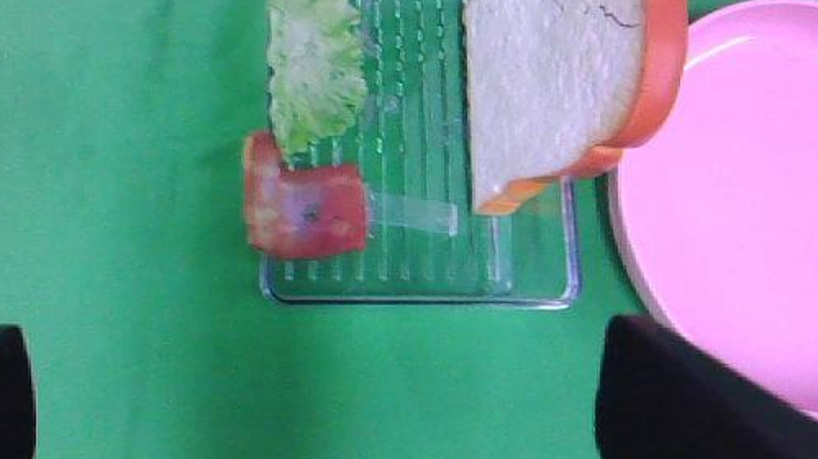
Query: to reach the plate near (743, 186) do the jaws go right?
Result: Yes
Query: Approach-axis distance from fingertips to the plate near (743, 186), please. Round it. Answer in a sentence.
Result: Depth-wise, along the approach, the plate near (743, 186) lies in front of the fingers by 11 inches.
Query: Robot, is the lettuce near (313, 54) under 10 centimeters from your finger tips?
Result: No
